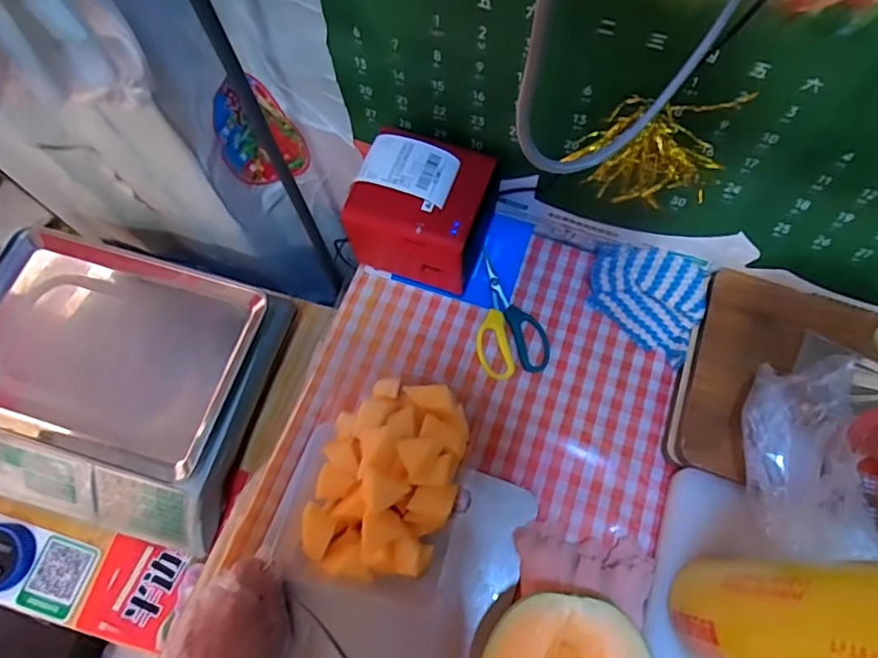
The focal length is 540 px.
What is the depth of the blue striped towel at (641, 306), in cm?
59.0
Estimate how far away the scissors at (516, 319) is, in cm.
59.4
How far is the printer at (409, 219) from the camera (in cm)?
56.6
